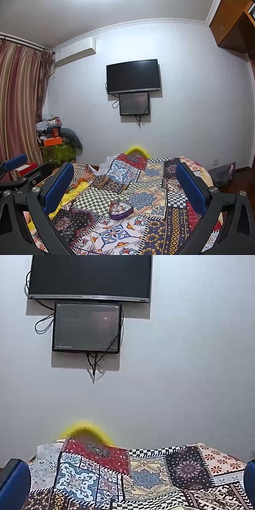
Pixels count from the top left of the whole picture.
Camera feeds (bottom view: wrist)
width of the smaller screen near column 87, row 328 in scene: 41 centimetres
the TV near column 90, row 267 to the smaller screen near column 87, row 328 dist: 37 centimetres
